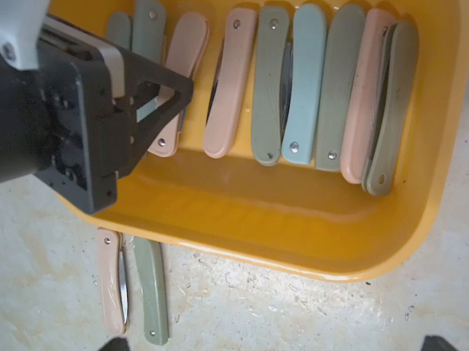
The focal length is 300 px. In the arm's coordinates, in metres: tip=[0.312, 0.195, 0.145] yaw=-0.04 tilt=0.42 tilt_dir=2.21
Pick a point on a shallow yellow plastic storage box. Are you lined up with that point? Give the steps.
Shallow yellow plastic storage box: at (285, 217)
Spot straight below the gripper: (325, 220)
Offset right in the picture ~ -0.029 m
Offset up in the picture ~ -0.001 m
Picture right, in the arm's axes = (cos(yaw), sin(yaw)) = (cos(-0.04), sin(-0.04)) = (0.999, -0.040)
Picture up, in the arm's axes = (-sin(yaw), cos(yaw)) = (0.040, 0.999)
Move = offset right * picture right + offset up * picture up = -0.029 * (0.999, -0.040) + (-0.001) * (0.040, 0.999) = (-0.029, 0.000) m
Goal = tip + move = (0.312, 0.195) + (-0.029, 0.000) = (0.283, 0.195) m
Length of the move = sqrt((-0.029)**2 + 0.000**2) = 0.029 m
Lined up (within 0.02 m)? 0.029 >= 0.02, so no
